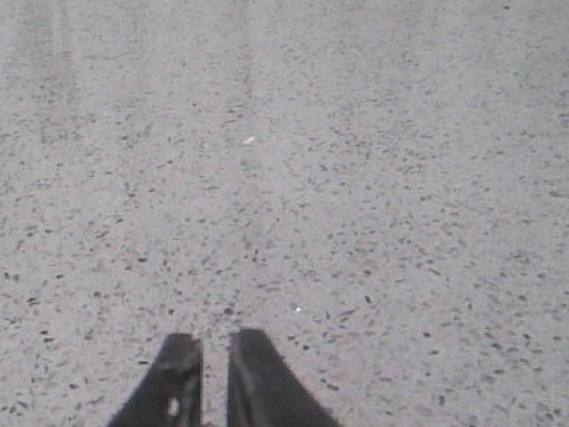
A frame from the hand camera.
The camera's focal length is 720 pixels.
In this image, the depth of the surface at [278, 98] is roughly 12 in.
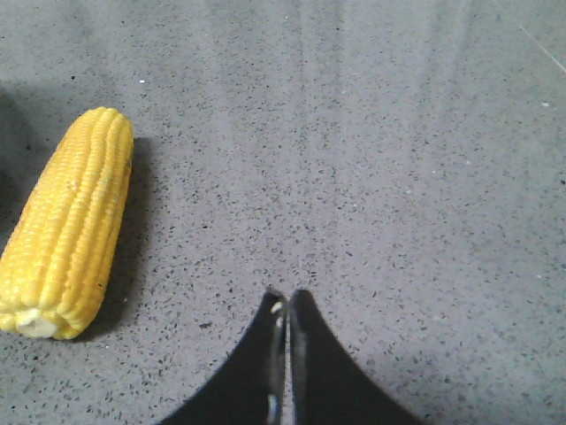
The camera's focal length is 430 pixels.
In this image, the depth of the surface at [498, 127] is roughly 13 in.
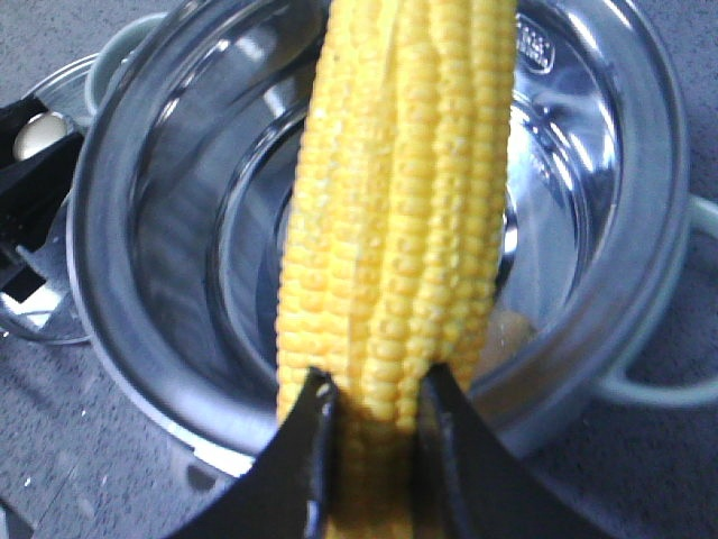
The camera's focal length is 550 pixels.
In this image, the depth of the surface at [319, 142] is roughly 4 in.
